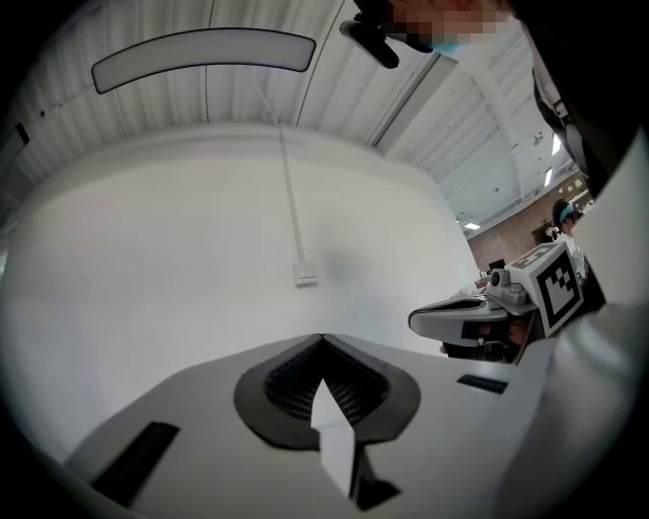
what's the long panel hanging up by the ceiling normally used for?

it looks like a light fitting, which is used to light up the room.

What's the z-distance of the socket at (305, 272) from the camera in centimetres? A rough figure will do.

54 cm

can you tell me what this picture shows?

it's a fisheye view of a white-walled room with a ribbed ceiling, a dark textured piece and a white pointed piece in front, a box with a black and white square marker on the right, and people partly in view.

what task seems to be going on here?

it's not clear, but someone seems to be working close to the camera with a gripper device over a pale surface.

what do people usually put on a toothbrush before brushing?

toothpaste

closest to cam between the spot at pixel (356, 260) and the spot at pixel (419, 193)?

the spot at pixel (356, 260)

